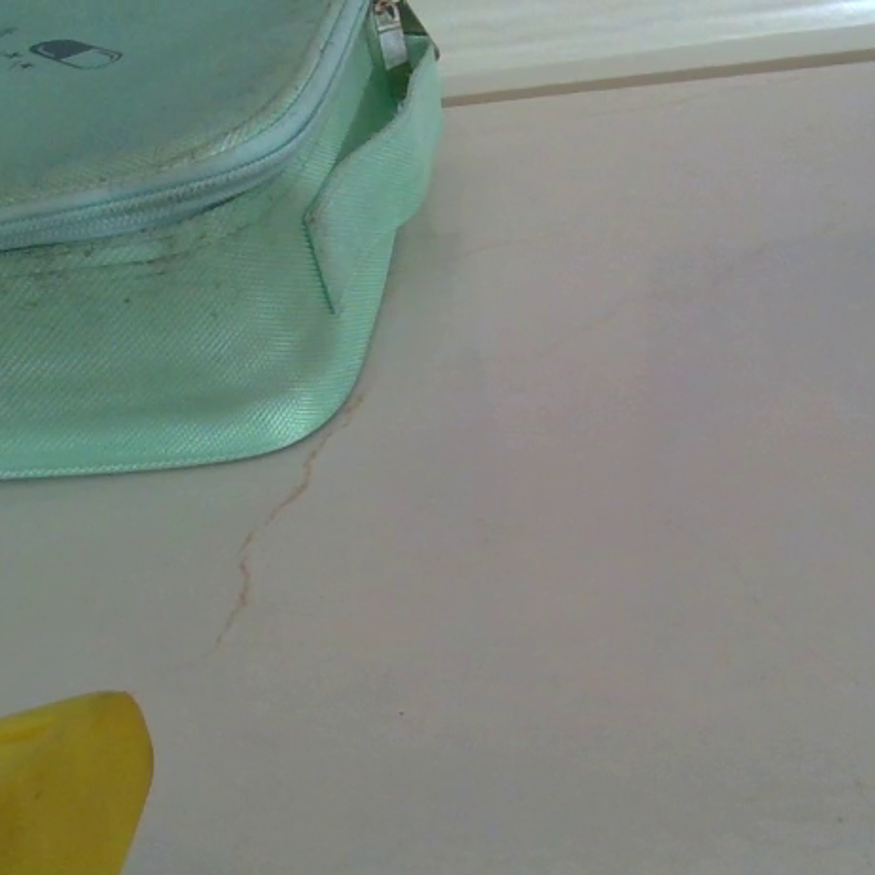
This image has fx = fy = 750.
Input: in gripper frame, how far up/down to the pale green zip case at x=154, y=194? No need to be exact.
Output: Move 2 inches up.
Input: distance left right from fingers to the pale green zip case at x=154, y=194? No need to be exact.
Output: Should be 3 inches to the left.
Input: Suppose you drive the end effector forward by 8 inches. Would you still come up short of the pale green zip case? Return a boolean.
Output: false
